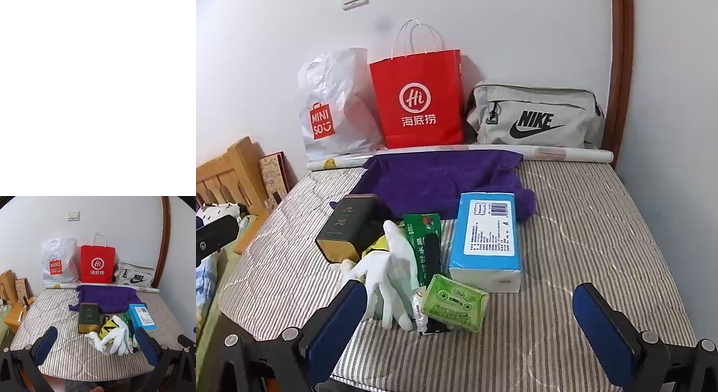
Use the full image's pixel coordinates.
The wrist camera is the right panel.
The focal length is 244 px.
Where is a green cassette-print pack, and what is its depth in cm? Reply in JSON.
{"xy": [455, 304], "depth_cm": 27.1}
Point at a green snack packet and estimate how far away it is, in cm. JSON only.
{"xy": [413, 228], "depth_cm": 32.8}
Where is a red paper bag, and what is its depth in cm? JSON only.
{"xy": [422, 98], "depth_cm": 58.0}
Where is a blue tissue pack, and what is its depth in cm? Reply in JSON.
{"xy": [487, 236], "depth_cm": 32.4}
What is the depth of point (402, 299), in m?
0.293
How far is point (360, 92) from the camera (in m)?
0.573
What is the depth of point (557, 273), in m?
0.341
